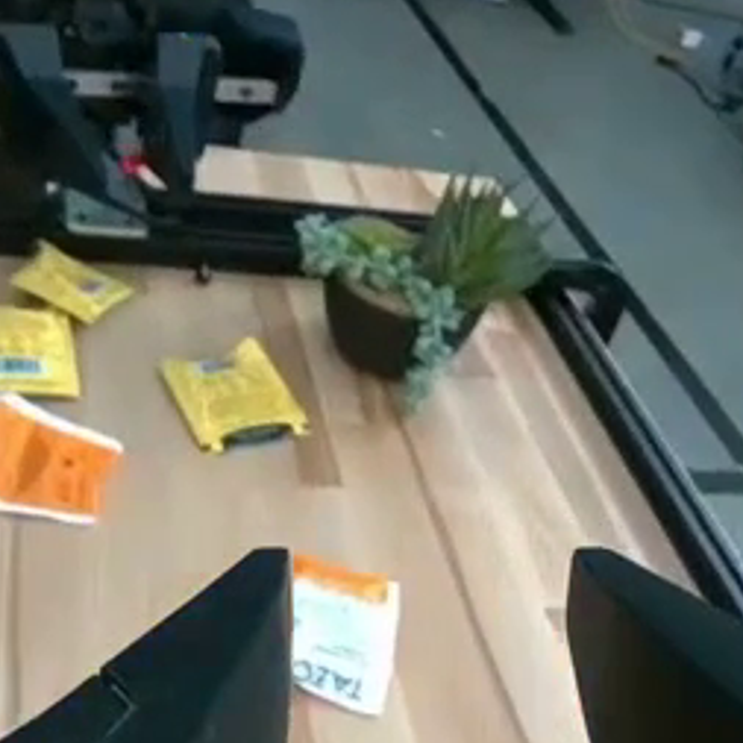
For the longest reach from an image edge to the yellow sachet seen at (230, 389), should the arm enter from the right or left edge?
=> right
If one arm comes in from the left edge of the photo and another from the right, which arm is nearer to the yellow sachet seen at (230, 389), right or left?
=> left
